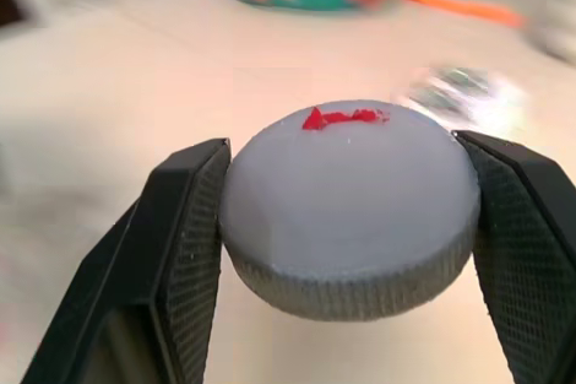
[request] Is the grey ribbed lid's width bigger than 6.4 centimetres?
[reply] No.
[request] Please tell me the depth of the grey ribbed lid as seen from the camera. Tell me briefly.
[reply] The grey ribbed lid is at a depth of 7.8 centimetres.
